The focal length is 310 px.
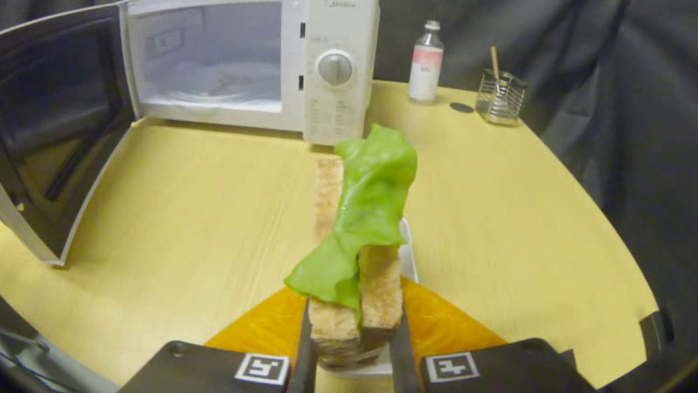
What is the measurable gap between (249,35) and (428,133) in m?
0.346

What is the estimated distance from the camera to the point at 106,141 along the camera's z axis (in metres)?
0.338

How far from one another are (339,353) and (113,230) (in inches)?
11.86

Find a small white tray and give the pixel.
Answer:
(409, 250)

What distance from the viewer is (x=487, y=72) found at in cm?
52.6

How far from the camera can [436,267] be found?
0.917 ft

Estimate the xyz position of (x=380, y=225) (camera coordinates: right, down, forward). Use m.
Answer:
(0.013, 0.014, 0.119)

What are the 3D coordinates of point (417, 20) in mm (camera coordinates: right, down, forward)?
(162, -454, 560)

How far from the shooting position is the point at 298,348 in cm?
8.7

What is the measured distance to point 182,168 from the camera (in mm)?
356

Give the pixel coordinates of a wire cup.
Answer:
(501, 95)

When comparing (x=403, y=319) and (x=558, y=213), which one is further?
(x=558, y=213)

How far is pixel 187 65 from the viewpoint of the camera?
14.59 inches

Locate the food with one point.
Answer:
(360, 250)

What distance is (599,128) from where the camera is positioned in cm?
62.3

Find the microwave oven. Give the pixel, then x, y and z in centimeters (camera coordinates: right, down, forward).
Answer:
(253, 60), at (-14.0, -21.7, 37.0)

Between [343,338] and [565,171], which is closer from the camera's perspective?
[343,338]

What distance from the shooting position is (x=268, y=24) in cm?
31.9

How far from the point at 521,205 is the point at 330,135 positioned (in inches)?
11.45

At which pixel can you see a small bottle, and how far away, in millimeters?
(425, 61), 519 millimeters

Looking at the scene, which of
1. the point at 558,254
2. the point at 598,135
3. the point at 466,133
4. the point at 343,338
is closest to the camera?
the point at 343,338

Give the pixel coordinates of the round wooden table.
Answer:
[193,222]

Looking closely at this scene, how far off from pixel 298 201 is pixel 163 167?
0.206 metres
